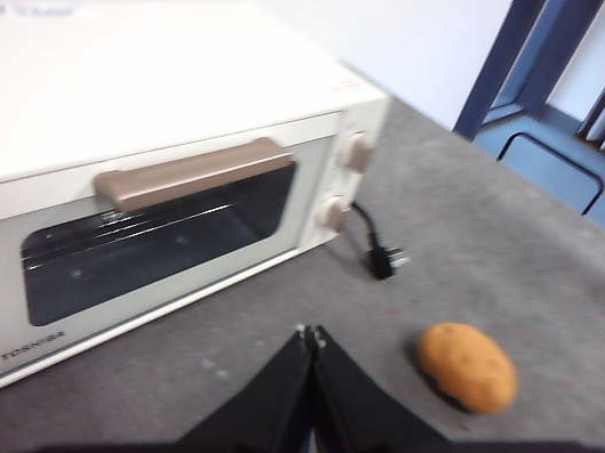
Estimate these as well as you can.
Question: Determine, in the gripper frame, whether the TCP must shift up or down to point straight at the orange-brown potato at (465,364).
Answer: In the end effector's frame, the vertical direction toward the orange-brown potato at (465,364) is down.

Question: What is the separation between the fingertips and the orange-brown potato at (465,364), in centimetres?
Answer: Distance is 37.4 centimetres.

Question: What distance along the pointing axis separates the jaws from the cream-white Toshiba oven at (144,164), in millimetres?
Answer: 207 millimetres ahead.

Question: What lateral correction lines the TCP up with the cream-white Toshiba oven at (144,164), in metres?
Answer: For the cream-white Toshiba oven at (144,164): 0.103 metres left.

